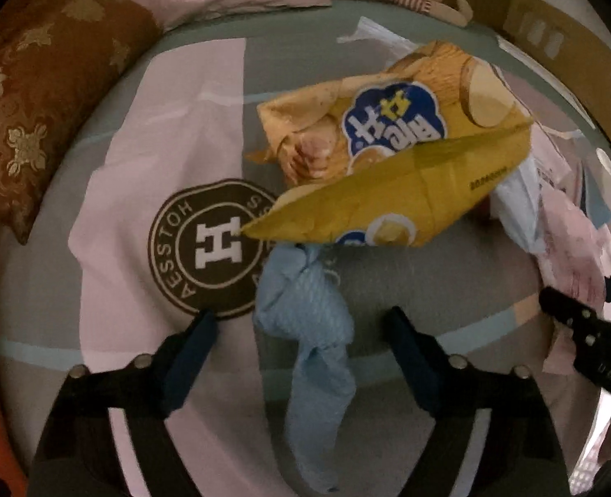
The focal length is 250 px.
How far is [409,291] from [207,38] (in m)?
0.421

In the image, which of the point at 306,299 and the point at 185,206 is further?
the point at 185,206

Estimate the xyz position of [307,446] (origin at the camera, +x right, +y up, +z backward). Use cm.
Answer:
(0.1, -8.8, -8.8)

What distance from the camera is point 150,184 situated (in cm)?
13.8

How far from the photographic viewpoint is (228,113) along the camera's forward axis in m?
0.170

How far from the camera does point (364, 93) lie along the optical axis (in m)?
0.079

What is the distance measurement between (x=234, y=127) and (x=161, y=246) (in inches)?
3.94

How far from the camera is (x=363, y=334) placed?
11.2cm

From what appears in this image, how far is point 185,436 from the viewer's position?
8.4 centimetres

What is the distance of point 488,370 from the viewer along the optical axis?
10.2 cm

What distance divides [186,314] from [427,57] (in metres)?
0.152

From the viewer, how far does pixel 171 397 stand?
0.063 meters

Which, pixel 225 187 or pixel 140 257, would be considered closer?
pixel 140 257

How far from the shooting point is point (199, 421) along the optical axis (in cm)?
8.9

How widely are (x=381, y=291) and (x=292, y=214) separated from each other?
0.064 meters

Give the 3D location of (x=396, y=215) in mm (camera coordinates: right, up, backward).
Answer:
(31, 11, -81)
